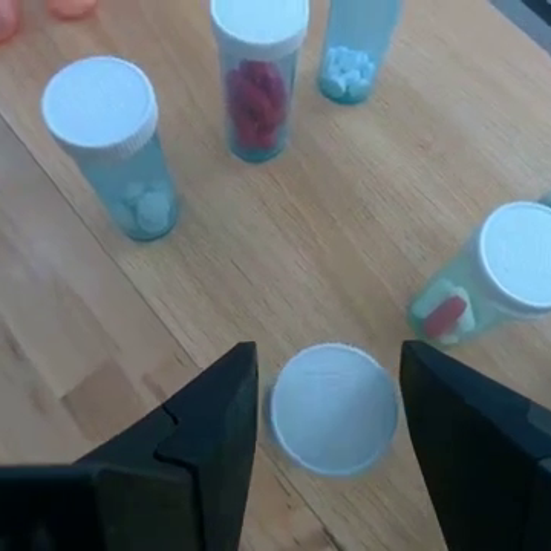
Is a right pan the correct fix for the white cap at (x=98, y=97) being off-centre?
A) no
B) yes
A)

Which way would a fan aimed from the blue bottle at (x=357, y=29) at the white cap at (x=98, y=97) push the air, right or left as seen by the camera?
A) left
B) right
A)

